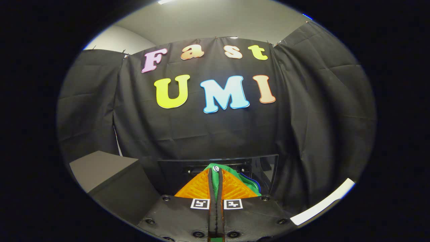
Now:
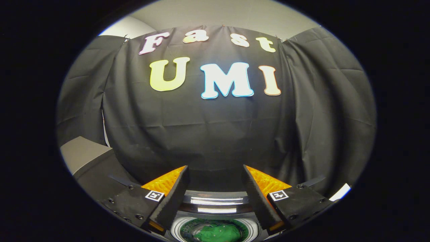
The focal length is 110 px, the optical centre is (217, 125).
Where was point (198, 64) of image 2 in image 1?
[197, 81]
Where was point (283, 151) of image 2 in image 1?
[284, 153]
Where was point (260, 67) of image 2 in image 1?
[254, 77]
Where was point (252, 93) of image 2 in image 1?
[247, 104]
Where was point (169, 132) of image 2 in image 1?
[179, 144]
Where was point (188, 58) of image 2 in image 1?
[188, 76]
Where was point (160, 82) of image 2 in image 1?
[166, 100]
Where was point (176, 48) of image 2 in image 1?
[176, 66]
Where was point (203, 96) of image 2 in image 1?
[205, 110]
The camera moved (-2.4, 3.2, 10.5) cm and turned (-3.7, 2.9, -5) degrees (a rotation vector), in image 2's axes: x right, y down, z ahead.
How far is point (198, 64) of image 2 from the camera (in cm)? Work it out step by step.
In image 1: (197, 81)
Lens distortion: too large to triangulate
Depth ~ 67.6 cm
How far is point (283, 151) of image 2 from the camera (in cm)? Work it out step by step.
In image 1: (284, 153)
Lens distortion: too large to triangulate
Depth ~ 80.3 cm
